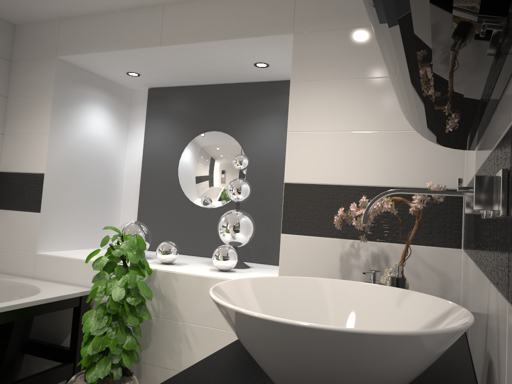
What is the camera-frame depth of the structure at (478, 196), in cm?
93.4
